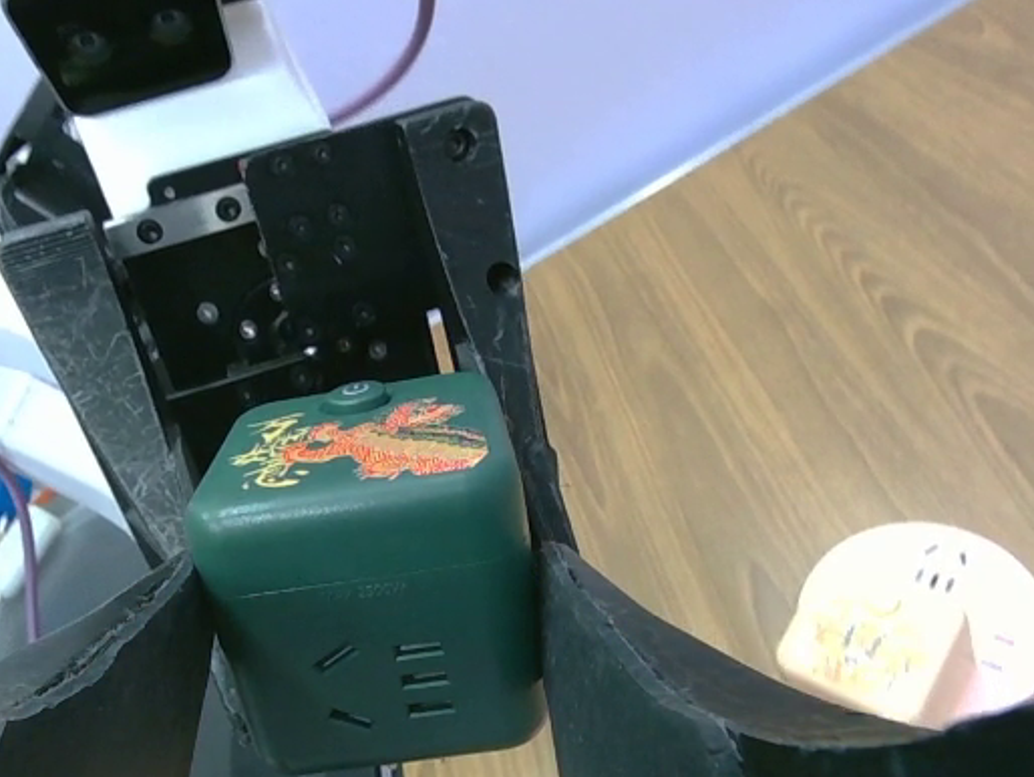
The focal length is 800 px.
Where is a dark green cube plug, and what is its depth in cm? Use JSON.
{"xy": [359, 544], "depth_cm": 12.5}
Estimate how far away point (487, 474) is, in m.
0.12
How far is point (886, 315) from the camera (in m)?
0.48
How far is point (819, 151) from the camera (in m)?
0.58
